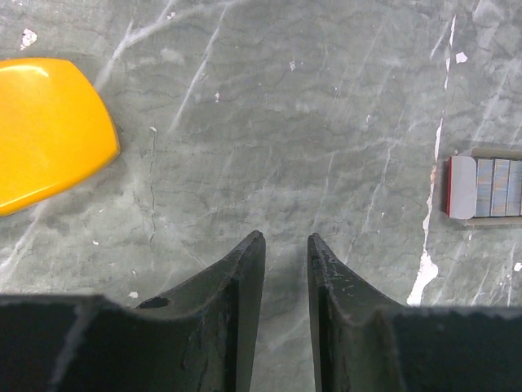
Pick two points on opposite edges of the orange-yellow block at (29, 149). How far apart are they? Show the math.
True span ≈ 4.4 cm
Opposite edges: (6, 60), (42, 200)
Apparent span = √((42 - 6)² + (200 - 60)²) = 145 px
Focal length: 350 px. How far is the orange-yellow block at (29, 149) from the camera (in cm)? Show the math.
Distance = focal length × true span / apparent span = 350 × 4.4 / 145 = 10.6 cm
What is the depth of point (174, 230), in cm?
14.8
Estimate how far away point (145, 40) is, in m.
0.138
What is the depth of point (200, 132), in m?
0.149
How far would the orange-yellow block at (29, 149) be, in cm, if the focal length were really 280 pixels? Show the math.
Distance = focal length × true span / apparent span = 280 × 4.4 / 145 = 8.5 cm
